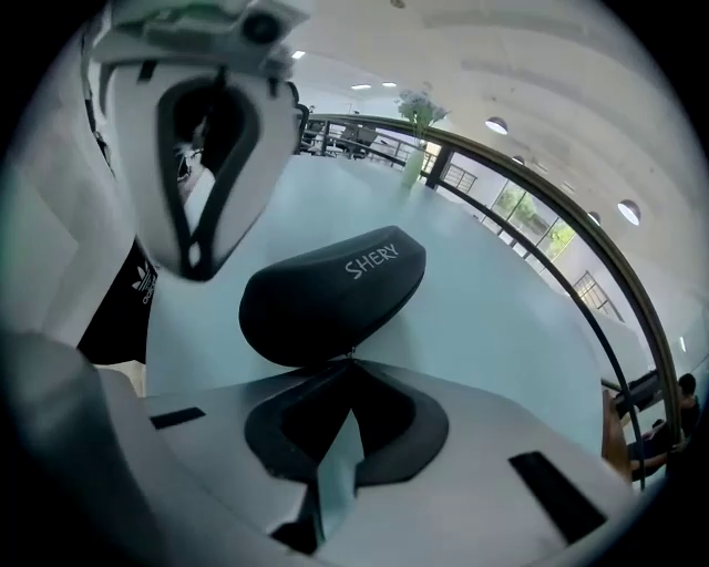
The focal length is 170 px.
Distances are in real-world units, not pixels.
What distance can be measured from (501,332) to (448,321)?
3.73 inches

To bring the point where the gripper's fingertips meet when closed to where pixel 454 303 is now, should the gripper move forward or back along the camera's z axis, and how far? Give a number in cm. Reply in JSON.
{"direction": "forward", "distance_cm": 8.4}

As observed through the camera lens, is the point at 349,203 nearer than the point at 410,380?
No

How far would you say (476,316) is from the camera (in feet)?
0.61

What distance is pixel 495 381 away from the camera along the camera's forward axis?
0.13 m

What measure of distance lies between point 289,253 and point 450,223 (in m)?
0.40

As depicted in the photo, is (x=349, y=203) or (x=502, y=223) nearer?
(x=349, y=203)

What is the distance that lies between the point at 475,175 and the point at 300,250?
724.7 centimetres

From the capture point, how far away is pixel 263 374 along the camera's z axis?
99mm

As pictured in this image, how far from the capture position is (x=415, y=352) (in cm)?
13.7

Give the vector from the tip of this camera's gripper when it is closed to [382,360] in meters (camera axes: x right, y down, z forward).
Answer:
(0.030, 0.013, 0.020)

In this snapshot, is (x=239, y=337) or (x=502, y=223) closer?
(x=239, y=337)

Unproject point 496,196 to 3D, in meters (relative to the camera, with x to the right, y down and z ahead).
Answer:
(5.090, -2.950, 4.538)

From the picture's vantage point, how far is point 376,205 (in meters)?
0.34

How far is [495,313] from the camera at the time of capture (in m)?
0.20

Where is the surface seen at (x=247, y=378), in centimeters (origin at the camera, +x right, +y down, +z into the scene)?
(-7.4, 6.9, 9.4)

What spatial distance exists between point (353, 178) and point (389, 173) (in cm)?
26.9

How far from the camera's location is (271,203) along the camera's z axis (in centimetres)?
25.3

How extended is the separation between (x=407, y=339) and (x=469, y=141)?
861 mm

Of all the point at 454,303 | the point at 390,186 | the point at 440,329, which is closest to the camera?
the point at 440,329

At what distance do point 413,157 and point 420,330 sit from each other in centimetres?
56.5

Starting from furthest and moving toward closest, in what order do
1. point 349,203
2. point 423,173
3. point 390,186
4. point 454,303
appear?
point 423,173 > point 390,186 > point 349,203 > point 454,303

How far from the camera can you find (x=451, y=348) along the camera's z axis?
0.480ft

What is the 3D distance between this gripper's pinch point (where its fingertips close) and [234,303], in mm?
105

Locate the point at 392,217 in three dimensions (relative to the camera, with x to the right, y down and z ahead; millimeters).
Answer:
(75, -121, 314)

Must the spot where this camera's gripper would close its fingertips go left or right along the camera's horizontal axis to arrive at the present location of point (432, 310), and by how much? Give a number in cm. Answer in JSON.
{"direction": "right", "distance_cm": 9.4}

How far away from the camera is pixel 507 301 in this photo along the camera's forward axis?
0.741ft
